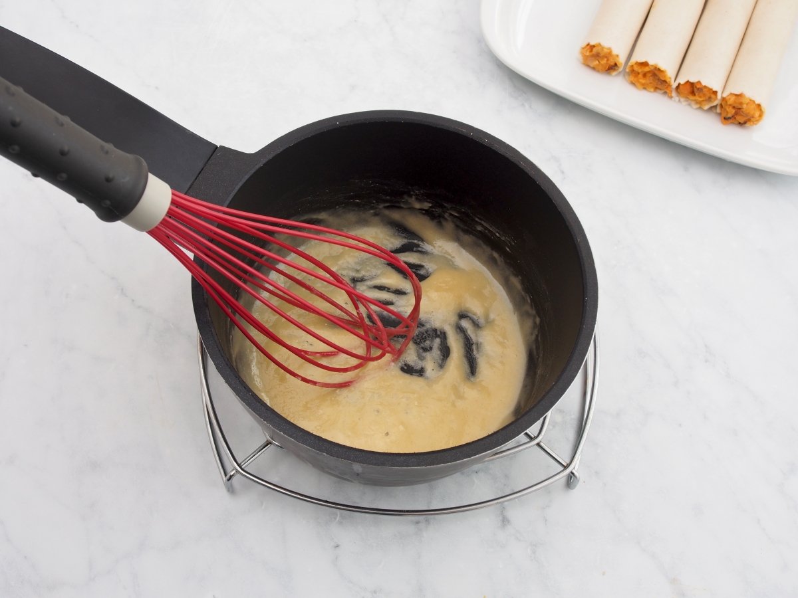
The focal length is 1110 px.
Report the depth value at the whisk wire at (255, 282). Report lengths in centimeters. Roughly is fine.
46 centimeters
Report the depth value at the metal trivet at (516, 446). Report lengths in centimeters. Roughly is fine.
52 centimeters
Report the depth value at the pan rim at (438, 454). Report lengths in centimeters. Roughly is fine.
43 centimeters
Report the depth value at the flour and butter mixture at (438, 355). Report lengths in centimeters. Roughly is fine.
53 centimeters
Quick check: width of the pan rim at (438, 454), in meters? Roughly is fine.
0.16 meters
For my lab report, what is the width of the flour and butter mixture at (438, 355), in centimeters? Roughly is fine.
13 centimeters
